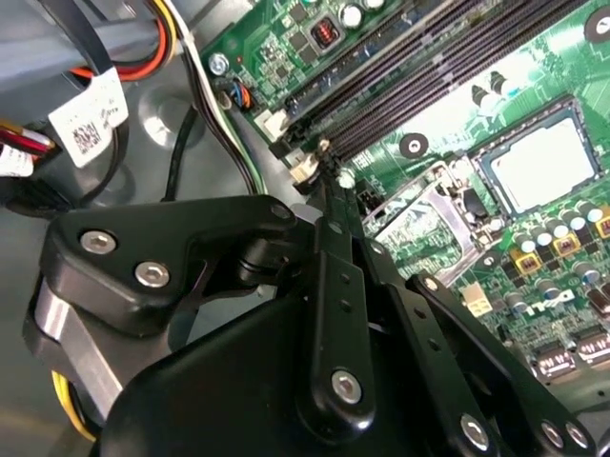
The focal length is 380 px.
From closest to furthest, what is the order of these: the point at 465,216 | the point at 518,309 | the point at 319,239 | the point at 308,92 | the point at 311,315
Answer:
1. the point at 311,315
2. the point at 319,239
3. the point at 308,92
4. the point at 465,216
5. the point at 518,309

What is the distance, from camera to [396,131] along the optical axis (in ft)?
0.52

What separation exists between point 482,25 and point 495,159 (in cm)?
5.2

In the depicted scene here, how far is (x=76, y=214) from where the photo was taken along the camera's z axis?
0.248ft

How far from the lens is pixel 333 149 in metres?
0.16

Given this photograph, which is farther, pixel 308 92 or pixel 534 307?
pixel 534 307

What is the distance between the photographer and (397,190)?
6.77 inches

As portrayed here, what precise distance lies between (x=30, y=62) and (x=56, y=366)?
6.2cm

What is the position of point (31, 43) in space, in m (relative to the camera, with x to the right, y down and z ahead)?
(-0.054, -0.036, 0.074)

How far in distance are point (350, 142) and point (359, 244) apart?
5.1 centimetres

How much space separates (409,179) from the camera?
16.9 centimetres

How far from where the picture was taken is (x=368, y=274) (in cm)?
11.3

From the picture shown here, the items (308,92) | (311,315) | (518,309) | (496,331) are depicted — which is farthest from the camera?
(496,331)

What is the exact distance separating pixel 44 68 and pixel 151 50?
5.5 centimetres

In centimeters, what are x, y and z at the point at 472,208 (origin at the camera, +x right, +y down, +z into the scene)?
(7.7, -0.8, 17.2)

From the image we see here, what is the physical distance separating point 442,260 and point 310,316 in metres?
0.13

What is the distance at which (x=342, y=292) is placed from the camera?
0.09 meters

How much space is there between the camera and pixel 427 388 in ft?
0.24

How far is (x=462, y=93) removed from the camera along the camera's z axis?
14.8 centimetres

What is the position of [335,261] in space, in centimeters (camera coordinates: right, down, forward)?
(0.8, 0.9, 9.9)

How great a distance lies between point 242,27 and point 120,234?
3.91 inches

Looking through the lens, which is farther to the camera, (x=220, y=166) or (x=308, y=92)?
(x=220, y=166)

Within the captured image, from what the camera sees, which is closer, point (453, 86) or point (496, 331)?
point (453, 86)
